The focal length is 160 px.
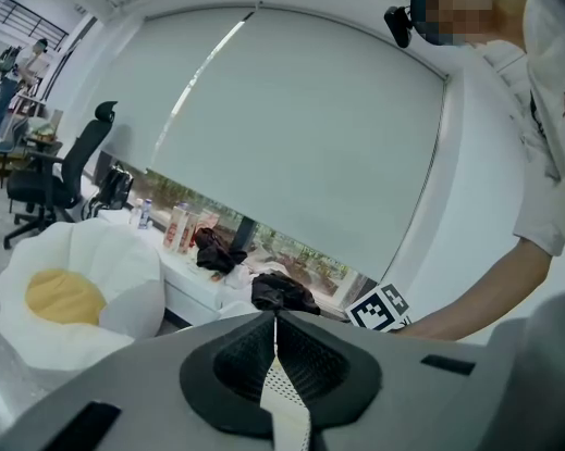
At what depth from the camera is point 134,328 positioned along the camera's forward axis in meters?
0.431

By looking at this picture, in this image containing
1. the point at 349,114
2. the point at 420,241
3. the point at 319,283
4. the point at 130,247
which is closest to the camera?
the point at 130,247

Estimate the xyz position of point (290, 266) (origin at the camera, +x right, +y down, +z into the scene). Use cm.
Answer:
(6.0, 31.9, 124.1)

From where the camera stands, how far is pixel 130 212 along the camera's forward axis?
1.013 meters

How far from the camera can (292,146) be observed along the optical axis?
891 millimetres

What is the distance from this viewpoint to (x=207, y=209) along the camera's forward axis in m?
1.299

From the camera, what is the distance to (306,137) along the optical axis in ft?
2.900

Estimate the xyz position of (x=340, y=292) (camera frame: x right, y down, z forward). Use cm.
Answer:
(46.2, 53.4, 121.5)

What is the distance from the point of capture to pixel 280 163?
2.957 ft

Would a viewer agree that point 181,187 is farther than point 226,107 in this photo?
Yes

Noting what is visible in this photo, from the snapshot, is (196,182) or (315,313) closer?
(315,313)

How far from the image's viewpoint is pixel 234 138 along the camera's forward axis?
0.904 metres

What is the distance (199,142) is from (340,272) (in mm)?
1348

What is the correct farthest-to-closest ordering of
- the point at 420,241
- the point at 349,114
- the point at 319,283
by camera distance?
the point at 319,283 > the point at 349,114 > the point at 420,241

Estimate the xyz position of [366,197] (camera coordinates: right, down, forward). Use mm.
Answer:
(484, -165, 892)

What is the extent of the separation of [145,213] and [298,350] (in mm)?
1277

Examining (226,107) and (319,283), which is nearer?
(226,107)

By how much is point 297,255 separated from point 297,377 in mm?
1167

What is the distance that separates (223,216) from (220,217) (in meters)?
0.031

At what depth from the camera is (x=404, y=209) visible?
34.91 inches

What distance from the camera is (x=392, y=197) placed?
0.885 m

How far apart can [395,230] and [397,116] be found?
2.447ft

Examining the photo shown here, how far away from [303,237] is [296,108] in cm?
77.8
